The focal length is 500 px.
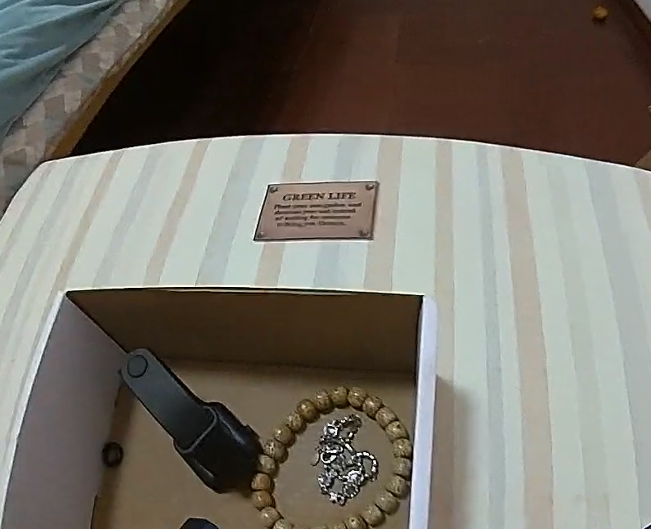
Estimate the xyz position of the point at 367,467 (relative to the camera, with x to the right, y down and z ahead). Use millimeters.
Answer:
(18, 94, 221)

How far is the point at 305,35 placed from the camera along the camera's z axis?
4.489ft

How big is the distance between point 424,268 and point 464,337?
0.049 meters

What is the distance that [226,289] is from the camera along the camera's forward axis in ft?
0.686

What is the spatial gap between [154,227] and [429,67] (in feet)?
3.386

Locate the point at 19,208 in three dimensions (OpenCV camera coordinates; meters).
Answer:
(-0.280, -0.066, 0.399)

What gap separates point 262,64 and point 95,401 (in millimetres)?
1225

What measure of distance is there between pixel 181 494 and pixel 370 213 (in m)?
0.196

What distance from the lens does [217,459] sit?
207 millimetres

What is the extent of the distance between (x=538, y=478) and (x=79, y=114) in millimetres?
648

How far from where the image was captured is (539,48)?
3.984 feet

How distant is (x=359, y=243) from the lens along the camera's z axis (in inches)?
11.88

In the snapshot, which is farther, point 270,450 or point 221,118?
point 221,118

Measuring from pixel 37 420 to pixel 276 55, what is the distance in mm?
1292

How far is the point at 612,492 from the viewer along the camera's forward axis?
0.632 ft

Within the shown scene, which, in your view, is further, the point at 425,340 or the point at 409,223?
the point at 409,223

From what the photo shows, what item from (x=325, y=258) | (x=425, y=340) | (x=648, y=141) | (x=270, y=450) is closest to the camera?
(x=425, y=340)

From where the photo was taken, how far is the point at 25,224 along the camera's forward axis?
0.383 metres

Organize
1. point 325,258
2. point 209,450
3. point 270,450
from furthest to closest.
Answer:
point 325,258, point 270,450, point 209,450

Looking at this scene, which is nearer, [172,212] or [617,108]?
[172,212]

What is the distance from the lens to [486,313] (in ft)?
0.855

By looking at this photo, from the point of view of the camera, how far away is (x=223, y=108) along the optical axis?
3.924 ft

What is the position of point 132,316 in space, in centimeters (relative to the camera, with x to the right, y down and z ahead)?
(-9.6, 2.1, 23.7)
